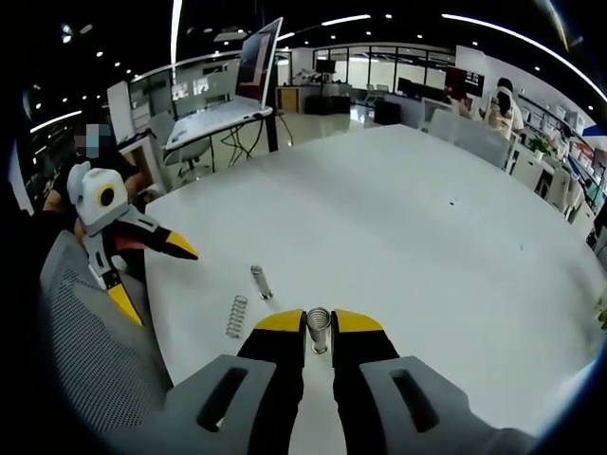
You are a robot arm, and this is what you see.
Measured point to point, the spot at (433, 354) and the spring at (318, 325) are 16.8 centimetres apart.
From the lens, the spring at (318, 325) is about 11.3 centimetres away.
The camera sees the spot at (445, 328) at a depth of 18.4 centimetres.
